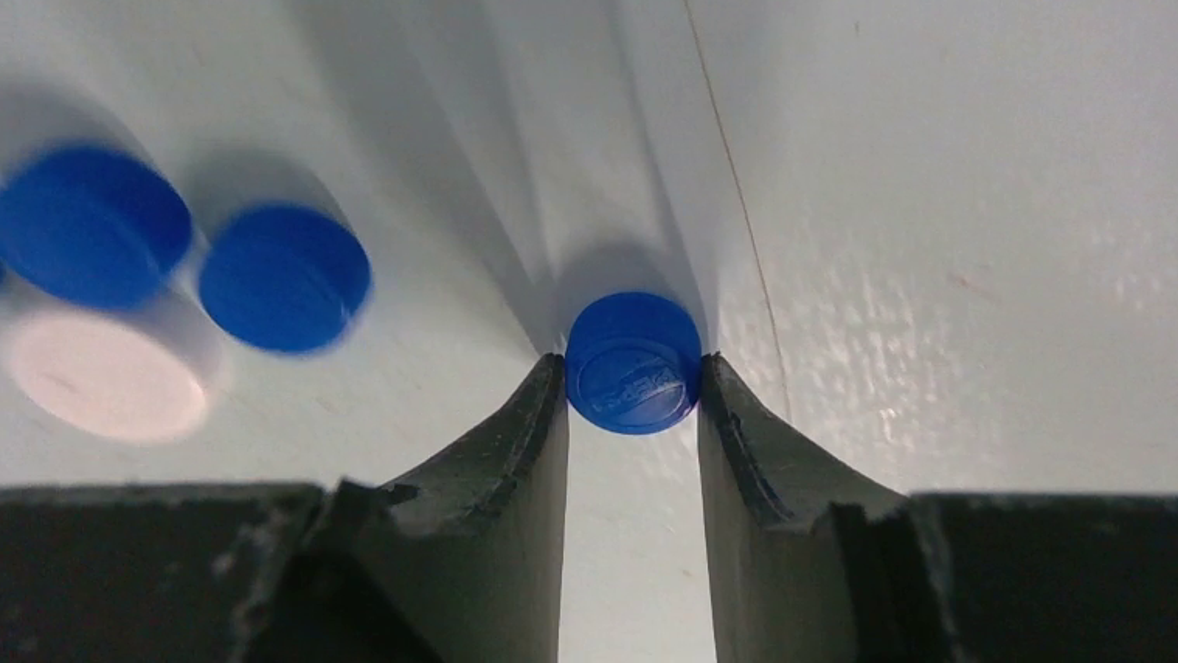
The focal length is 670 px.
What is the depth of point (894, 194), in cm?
12.9
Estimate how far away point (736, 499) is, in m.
0.074
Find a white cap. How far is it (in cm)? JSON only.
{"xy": [118, 371], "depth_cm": 14.0}
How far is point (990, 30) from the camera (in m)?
0.111
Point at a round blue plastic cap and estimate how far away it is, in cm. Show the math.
Pixel: (635, 343)
Endpoints: (633, 292), (633, 433)
Apparent size = 433 - 292 = 141 px
Physical size ≈ 3.0 cm
Depth = focal length × physical size / apparent size = 670 × 3.0 / 141 = 14.3 cm
